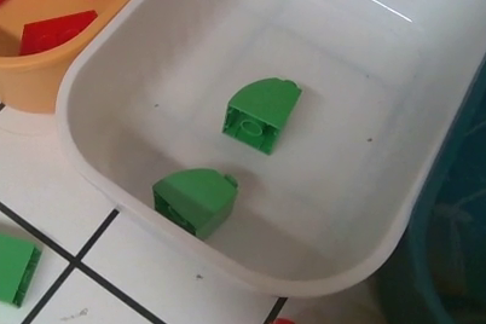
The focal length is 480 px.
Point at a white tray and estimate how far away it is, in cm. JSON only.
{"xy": [357, 24], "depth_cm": 31.6}
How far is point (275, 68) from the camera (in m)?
0.302
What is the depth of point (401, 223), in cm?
19.3
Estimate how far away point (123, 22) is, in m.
0.236
